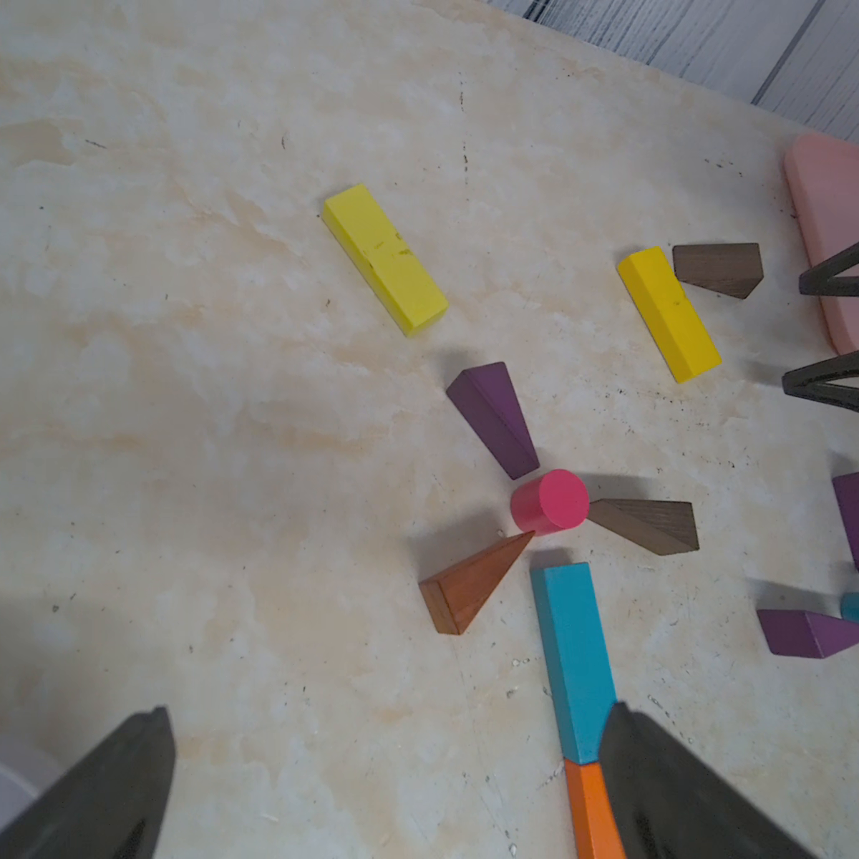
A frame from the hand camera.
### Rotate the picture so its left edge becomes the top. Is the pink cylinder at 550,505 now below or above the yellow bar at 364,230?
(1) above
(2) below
2

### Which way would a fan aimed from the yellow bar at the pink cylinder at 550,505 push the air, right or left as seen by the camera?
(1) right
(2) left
1

